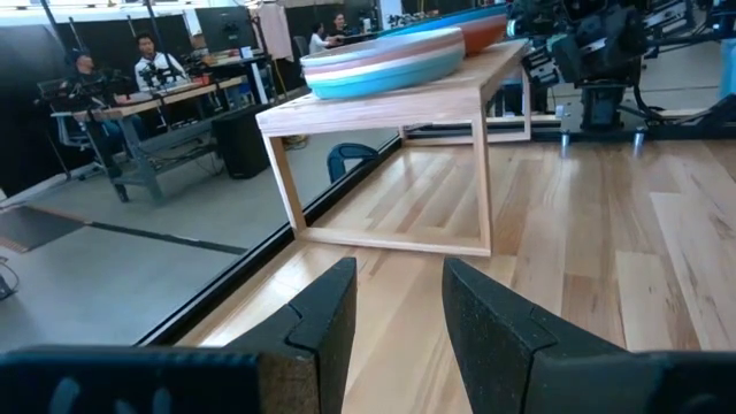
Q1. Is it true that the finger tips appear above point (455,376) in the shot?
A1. Yes

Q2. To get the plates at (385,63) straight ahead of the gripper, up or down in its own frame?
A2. Up

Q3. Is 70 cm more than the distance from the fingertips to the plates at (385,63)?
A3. Yes

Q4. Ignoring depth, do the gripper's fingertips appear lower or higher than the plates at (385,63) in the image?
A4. Lower

